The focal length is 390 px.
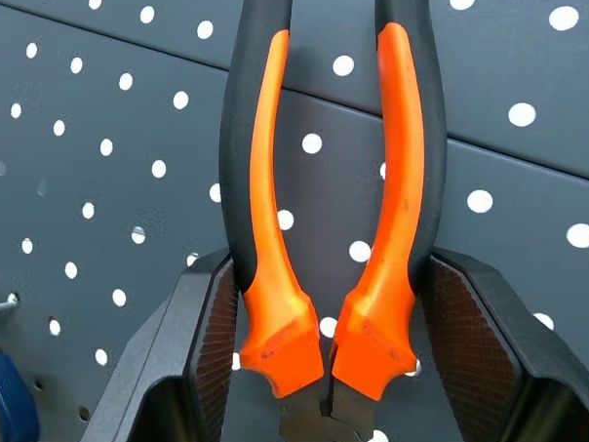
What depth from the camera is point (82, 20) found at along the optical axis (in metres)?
0.148

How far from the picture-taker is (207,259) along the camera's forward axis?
8.8 centimetres

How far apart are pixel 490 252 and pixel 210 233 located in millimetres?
84

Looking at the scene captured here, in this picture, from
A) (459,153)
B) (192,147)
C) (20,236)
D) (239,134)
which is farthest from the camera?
(20,236)

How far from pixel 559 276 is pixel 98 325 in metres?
0.149

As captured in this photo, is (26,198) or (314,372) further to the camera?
(26,198)

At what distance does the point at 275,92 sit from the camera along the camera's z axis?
3.45 inches

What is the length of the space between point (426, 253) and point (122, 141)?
4.42 inches

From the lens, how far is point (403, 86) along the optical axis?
0.087 m

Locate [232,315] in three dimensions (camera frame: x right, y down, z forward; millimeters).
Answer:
(-14, 22, 88)

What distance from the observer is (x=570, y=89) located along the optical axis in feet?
0.333

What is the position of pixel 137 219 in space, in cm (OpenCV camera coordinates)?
(-5.6, -0.1, 13.6)

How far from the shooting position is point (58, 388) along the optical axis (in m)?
0.146

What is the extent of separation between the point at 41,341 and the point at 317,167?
129mm

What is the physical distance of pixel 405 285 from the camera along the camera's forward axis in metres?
0.086

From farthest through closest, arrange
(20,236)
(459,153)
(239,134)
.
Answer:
(20,236) → (459,153) → (239,134)

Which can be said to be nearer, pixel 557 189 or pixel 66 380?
pixel 557 189

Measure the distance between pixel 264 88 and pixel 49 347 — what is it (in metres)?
0.135

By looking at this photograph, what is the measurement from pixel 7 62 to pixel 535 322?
20.6cm

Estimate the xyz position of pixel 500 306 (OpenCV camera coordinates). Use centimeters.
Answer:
(3.7, 1.5, 6.9)

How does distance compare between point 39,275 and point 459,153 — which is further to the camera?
point 39,275

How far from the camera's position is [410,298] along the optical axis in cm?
8.7

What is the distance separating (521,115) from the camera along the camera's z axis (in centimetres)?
10.4
